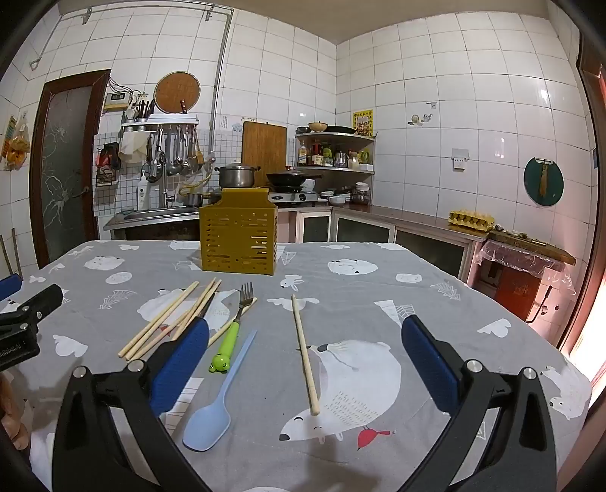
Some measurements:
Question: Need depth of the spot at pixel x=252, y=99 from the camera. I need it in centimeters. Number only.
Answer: 170.2

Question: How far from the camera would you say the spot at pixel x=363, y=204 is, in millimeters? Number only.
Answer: 2081

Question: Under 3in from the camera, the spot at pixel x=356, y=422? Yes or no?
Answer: no

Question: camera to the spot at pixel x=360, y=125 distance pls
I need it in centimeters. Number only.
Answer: 208.6

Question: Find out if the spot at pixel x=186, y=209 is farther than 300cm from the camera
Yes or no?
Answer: no

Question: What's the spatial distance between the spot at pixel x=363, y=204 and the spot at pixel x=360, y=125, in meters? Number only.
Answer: 0.849

